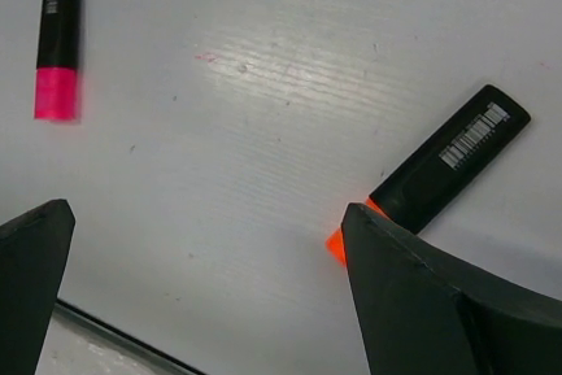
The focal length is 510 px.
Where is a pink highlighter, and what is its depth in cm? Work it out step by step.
Pixel: (55, 94)
Edge pixels: (39, 37), (79, 38)
Span in pixels = sqrt((79 - 39)^2 + (38 - 37)^2) = 40 px
Actual span: about 2.5 cm
Distance = focal length * actual span / span in pixels = 510 * 2.5 / 40 = 31.9 cm
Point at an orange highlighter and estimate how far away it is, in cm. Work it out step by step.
Pixel: (436, 173)
Edge pixels: (428, 139), (469, 182)
Span in pixels = sqrt((469 - 428)^2 + (182 - 139)^2) = 59 px
Actual span: about 2.6 cm
Distance = focal length * actual span / span in pixels = 510 * 2.6 / 59 = 22.5 cm
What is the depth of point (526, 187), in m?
0.222
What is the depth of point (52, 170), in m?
0.333
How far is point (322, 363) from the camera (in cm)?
25.8
